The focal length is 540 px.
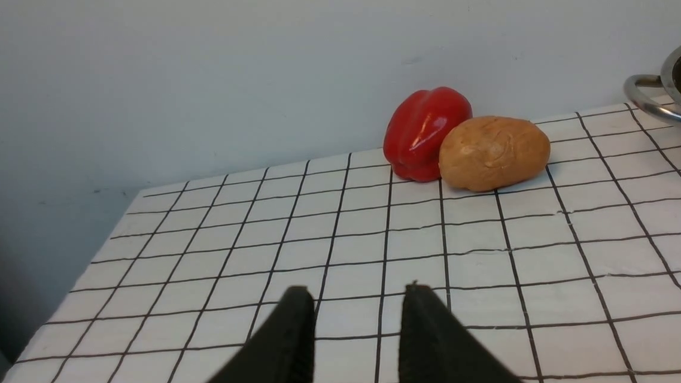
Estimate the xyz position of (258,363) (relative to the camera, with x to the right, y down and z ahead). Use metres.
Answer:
(-0.012, 0.026, 0.082)

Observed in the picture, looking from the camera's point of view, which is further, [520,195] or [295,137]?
[295,137]

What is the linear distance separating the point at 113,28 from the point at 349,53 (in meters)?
0.229

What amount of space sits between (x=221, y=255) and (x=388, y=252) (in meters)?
0.156

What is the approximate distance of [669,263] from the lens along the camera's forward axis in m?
0.359

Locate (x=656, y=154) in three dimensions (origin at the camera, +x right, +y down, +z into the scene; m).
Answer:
(0.274, -0.033, 0.468)

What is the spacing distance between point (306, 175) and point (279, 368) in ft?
1.655

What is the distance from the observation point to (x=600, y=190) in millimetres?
443

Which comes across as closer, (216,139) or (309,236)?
(309,236)

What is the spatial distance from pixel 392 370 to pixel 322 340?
57mm

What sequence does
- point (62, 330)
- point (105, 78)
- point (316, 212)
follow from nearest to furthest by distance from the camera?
point (62, 330)
point (316, 212)
point (105, 78)

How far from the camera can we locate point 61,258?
68.6 cm

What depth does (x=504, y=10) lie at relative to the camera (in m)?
0.507

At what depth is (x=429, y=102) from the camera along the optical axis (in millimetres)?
502

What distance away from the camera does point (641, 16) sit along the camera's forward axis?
0.509m

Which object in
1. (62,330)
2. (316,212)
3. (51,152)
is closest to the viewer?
(62,330)

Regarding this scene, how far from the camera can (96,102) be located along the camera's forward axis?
56.7cm

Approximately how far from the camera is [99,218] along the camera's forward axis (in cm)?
64.9

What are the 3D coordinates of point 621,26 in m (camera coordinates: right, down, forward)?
(0.267, -0.157, 0.514)

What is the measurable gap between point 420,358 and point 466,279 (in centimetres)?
30.7

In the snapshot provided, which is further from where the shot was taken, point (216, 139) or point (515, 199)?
point (216, 139)

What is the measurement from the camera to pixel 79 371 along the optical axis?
0.398 m

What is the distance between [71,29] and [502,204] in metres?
0.438
